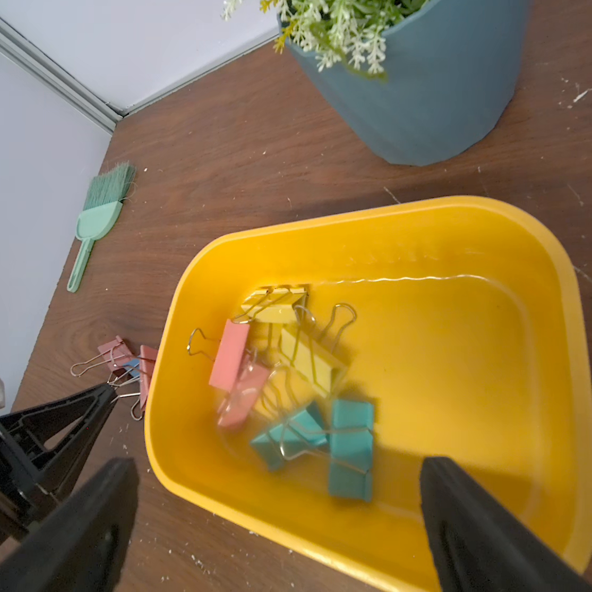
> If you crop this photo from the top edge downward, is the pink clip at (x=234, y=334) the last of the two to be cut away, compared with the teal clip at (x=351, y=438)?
No
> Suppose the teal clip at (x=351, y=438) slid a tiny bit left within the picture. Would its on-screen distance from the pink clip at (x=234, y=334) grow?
No
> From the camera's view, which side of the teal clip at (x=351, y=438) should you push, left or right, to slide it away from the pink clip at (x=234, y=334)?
Left
